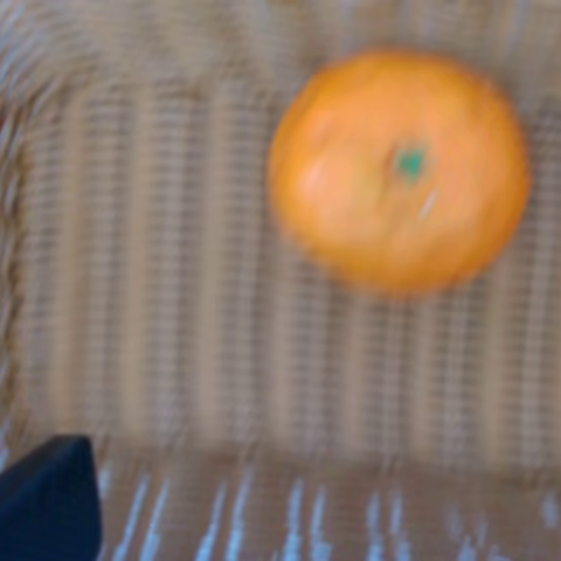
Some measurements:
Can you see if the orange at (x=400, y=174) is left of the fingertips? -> no
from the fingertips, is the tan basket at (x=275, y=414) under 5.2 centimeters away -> no
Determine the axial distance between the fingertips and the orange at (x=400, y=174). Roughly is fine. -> 8 centimeters
